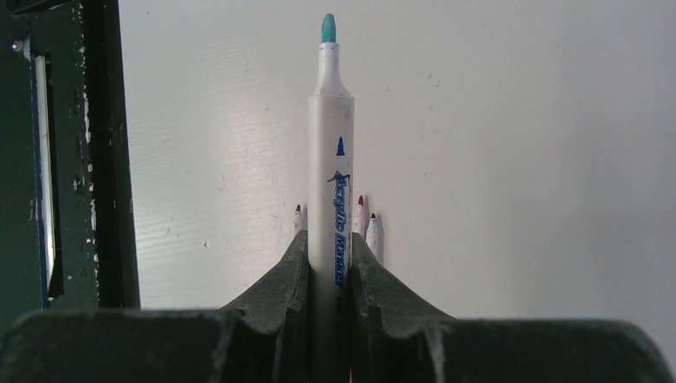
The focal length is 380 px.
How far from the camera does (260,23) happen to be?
11.93 inches

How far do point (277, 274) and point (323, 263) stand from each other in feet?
0.041

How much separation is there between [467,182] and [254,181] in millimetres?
157

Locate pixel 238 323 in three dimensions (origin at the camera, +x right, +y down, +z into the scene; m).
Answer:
(-0.010, 0.013, 0.038)

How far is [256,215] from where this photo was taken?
0.956 ft

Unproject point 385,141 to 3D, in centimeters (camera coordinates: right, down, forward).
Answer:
(3.4, -3.5, 27.0)

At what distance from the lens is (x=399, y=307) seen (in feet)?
0.258

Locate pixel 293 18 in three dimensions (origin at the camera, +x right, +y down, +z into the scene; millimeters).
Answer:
(-35, -135, 296)

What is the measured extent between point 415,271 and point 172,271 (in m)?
0.196

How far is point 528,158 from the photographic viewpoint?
0.802 feet

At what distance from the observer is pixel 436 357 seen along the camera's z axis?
0.115 feet

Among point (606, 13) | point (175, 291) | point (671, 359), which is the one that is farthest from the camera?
point (175, 291)

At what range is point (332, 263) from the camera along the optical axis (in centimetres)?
10.2

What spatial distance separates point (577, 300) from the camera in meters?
0.231

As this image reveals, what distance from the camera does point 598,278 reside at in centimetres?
22.9

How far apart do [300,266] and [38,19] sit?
42.5cm

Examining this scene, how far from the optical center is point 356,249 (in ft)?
0.397

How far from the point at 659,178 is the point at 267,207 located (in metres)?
0.257

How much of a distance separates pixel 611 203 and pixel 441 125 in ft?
0.378

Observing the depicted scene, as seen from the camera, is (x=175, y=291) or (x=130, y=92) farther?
(x=130, y=92)

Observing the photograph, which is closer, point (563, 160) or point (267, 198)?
point (563, 160)

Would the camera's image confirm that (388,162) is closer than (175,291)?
Yes

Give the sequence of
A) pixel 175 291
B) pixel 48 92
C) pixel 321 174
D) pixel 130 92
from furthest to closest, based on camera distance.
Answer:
pixel 48 92 > pixel 130 92 > pixel 175 291 > pixel 321 174
